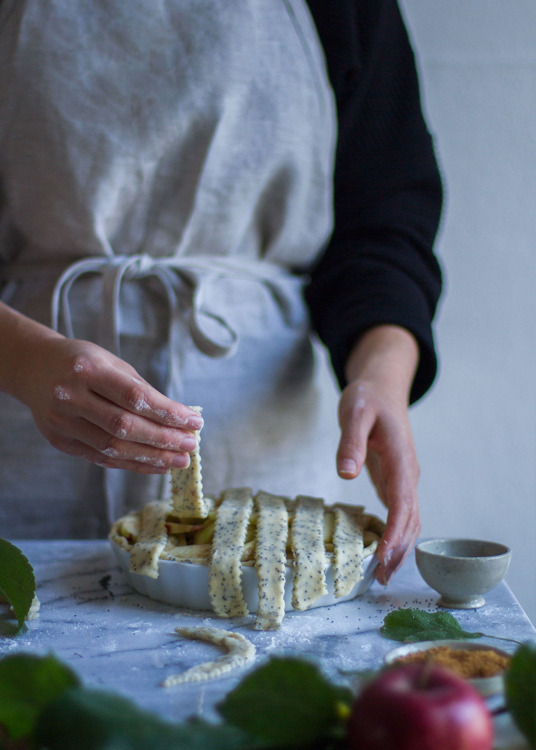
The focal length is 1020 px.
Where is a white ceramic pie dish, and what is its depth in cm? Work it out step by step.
Location: (196, 584)
Edges: (128, 580), (367, 586)
Size in pixels = sqrt((367 - 128)**2 + (586 - 580)**2) = 239 px
Actual size ~ 23.4 cm
Distance = focal length * actual size / size in pixels = 1020 * 23.4 / 239 = 99.9 cm
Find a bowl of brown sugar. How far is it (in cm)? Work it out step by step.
Location: (458, 661)
Edges: (392, 649), (504, 670)
Size in pixels = sqrt((504 - 392)**2 + (670 - 649)**2) = 114 px
Actual size ~ 8.9 cm
Distance = focal length * actual size / size in pixels = 1020 * 8.9 / 114 = 79.6 cm
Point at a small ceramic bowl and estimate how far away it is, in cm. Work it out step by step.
Location: (466, 645)
Edges: (390, 651), (502, 675)
Size in pixels = sqrt((502 - 390)**2 + (675 - 651)**2) = 115 px
Actual size ~ 8.9 cm
Distance = focal length * actual size / size in pixels = 1020 * 8.9 / 115 = 78.9 cm
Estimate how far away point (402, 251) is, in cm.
140.2
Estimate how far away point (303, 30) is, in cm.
135.0
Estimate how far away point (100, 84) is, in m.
1.251
